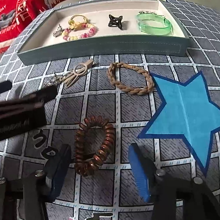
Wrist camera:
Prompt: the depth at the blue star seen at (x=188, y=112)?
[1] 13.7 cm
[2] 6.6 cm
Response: 1

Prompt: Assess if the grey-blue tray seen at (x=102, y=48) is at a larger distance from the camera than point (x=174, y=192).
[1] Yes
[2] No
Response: 1

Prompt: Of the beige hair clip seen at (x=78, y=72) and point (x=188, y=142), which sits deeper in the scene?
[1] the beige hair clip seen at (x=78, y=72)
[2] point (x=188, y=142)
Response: 1

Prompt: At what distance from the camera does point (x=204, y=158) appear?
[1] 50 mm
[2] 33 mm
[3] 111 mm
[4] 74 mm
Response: 3

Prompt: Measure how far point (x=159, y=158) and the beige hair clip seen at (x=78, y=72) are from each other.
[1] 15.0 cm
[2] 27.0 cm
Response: 1

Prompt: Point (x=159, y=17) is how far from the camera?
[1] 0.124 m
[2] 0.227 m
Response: 2

